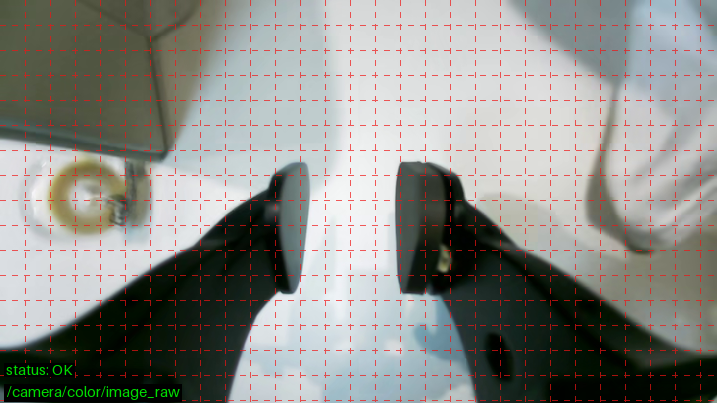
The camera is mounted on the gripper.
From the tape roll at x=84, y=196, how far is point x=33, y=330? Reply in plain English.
Around 184 mm, point to point.

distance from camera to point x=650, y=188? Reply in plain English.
Point x=650, y=188 sits about 149 mm away.

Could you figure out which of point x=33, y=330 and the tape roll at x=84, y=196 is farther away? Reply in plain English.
Farther: point x=33, y=330

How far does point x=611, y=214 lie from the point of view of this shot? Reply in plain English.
The depth is 154 mm.

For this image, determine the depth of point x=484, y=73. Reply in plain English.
Close to 179 mm.

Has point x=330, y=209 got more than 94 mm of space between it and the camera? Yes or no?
Yes.

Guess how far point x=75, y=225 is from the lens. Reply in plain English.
That's 238 mm.

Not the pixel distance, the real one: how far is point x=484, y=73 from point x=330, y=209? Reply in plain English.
approx 128 mm

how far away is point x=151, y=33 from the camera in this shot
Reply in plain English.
Approximately 254 mm.

